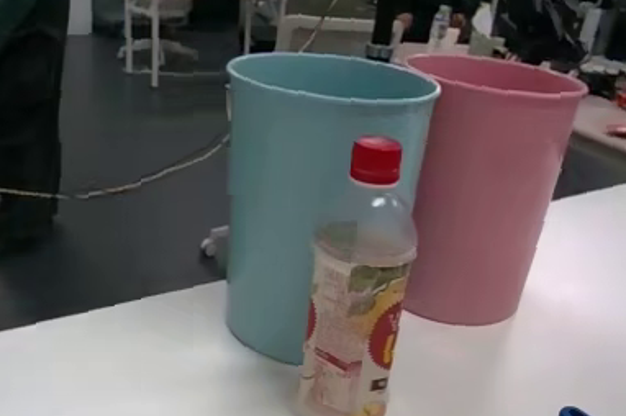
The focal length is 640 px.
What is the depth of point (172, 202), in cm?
292.3
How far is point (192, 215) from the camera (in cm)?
280.4
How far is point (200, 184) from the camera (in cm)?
314.5
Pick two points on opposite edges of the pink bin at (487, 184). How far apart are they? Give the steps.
Actual size: about 27.0 cm
Edge pixels: (434, 319), (500, 57)
Size in the image = sqrt((500 - 434)^2 + (319 - 57)^2) = 270 px
